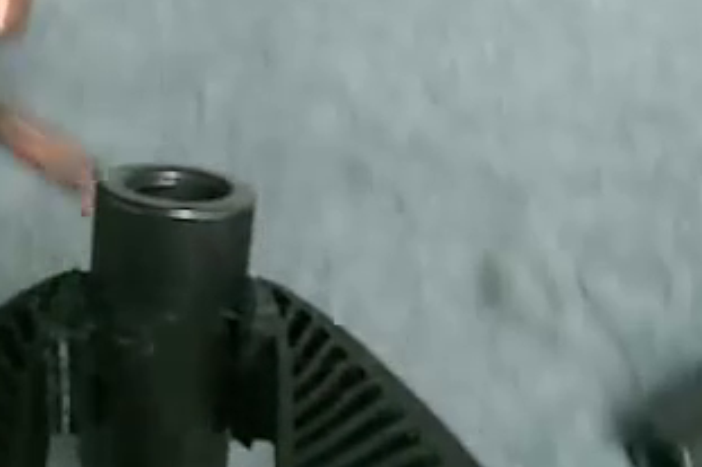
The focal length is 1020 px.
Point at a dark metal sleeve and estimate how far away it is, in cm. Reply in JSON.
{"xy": [168, 287], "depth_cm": 11.3}
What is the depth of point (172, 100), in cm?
30.1
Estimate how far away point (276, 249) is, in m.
0.257
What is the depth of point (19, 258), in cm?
25.6
